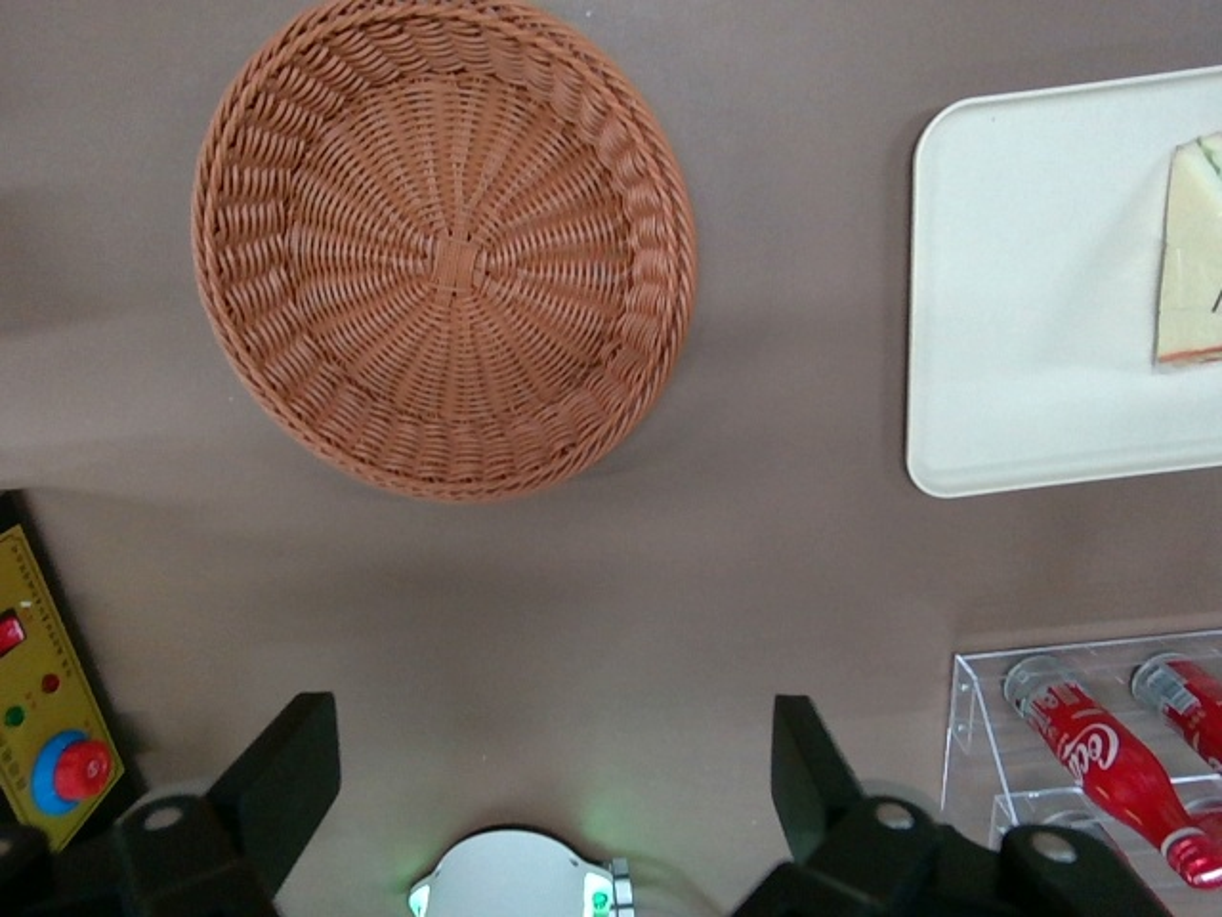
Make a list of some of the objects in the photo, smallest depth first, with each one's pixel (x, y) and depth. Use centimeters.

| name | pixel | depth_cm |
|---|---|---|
| brown wicker basket | [447, 247] | 46.6 |
| white rectangular tray | [1037, 216] | 47.8 |
| red coca-cola bottle | [1110, 765] | 49.6 |
| yellow control box | [60, 761] | 54.4 |
| clear plastic container | [999, 774] | 64.4 |

